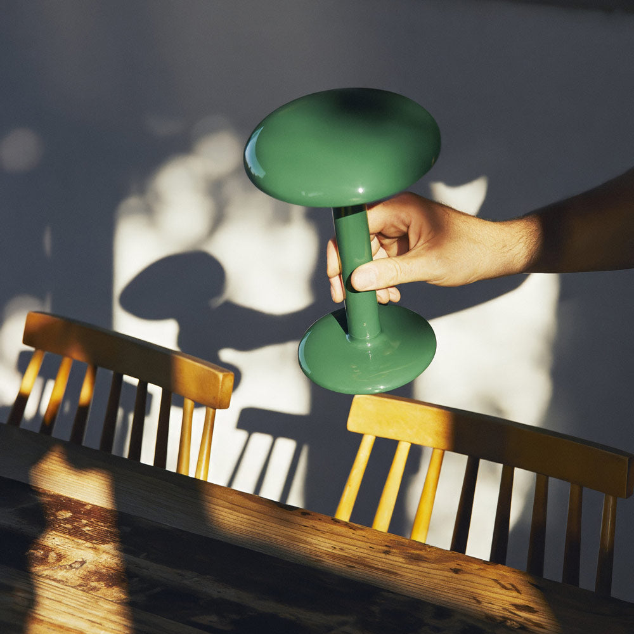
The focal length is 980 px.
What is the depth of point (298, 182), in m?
0.786
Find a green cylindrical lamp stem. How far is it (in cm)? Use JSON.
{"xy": [350, 262], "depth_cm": 89.0}
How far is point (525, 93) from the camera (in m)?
1.784
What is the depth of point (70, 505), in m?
1.174
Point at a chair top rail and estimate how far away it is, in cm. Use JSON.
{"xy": [130, 357], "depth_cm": 147.2}
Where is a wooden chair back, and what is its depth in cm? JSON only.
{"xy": [121, 365], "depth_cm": 148.2}
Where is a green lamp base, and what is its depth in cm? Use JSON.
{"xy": [367, 354], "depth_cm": 91.8}
